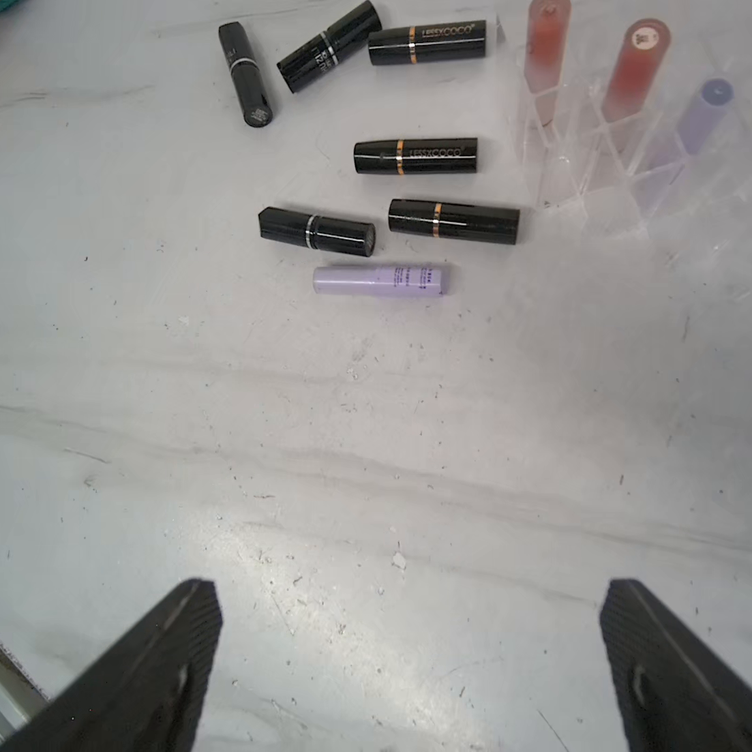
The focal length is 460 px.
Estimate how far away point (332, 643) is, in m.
0.258
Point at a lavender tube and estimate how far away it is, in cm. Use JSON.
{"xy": [380, 281], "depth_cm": 27.8}
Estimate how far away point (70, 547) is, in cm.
29.9
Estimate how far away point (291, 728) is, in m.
0.254
